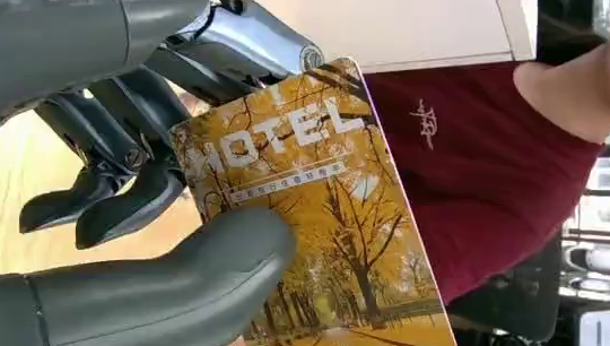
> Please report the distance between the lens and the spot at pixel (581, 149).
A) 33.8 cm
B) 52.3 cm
B) 52.3 cm
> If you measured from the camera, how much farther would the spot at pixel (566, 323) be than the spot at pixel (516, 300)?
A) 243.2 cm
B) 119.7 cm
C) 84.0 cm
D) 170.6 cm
C) 84.0 cm
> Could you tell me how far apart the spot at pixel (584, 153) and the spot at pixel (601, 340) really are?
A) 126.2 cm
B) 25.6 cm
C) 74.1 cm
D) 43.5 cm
A) 126.2 cm
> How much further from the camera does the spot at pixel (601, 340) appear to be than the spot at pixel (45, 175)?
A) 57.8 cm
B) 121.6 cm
B) 121.6 cm
